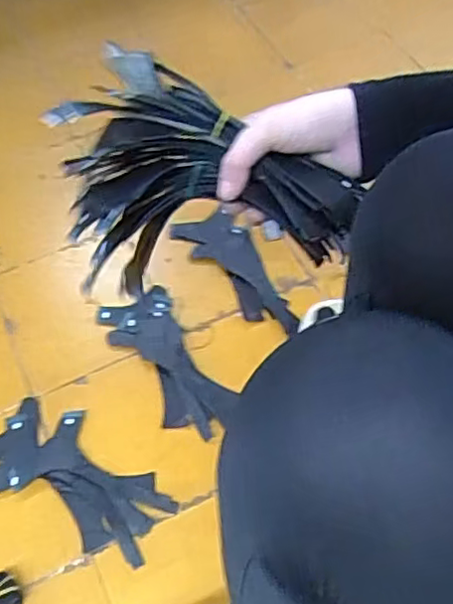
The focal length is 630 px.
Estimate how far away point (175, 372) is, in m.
0.80
